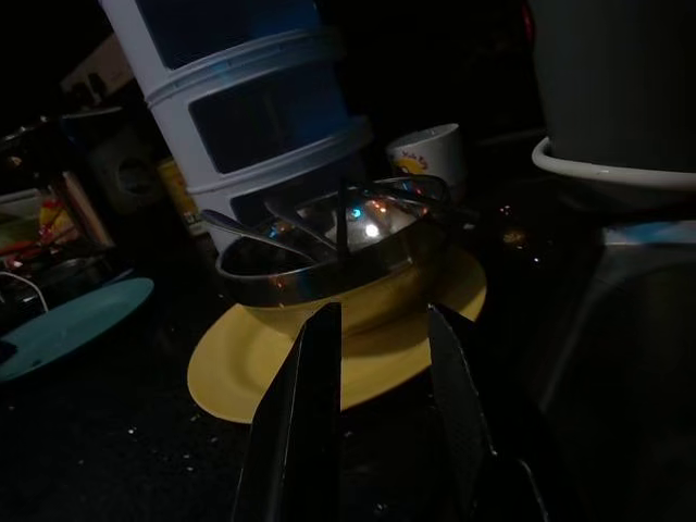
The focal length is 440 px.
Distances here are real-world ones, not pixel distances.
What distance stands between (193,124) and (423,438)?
1.194 feet

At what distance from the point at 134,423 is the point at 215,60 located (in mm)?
312

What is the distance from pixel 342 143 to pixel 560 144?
208 mm

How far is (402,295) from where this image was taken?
0.845 feet

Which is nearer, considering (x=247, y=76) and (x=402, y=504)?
(x=402, y=504)

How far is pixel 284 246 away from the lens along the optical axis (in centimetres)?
31.3

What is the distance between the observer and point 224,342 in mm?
322

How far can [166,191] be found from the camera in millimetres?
771

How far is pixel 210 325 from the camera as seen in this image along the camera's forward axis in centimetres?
38.5

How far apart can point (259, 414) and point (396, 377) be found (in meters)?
0.16

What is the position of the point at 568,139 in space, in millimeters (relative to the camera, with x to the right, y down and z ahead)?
(173, -85, 340)

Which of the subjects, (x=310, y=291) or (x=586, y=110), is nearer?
(x=310, y=291)

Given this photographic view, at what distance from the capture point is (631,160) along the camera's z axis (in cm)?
31.1

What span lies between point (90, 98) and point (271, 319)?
947 millimetres

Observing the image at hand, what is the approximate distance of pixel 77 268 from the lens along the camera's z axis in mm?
709

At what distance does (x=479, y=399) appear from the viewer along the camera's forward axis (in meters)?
0.07

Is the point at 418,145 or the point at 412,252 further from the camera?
the point at 418,145

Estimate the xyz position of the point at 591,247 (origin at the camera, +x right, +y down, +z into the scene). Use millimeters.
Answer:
(183, 1, 325)

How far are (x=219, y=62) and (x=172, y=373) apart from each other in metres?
0.28

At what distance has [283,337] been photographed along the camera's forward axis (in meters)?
0.31

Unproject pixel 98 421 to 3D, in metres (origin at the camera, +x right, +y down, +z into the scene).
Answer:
(-0.179, 0.124, 0.298)

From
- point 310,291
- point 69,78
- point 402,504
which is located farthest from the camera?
point 69,78

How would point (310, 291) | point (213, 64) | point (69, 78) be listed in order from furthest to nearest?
1. point (69, 78)
2. point (213, 64)
3. point (310, 291)
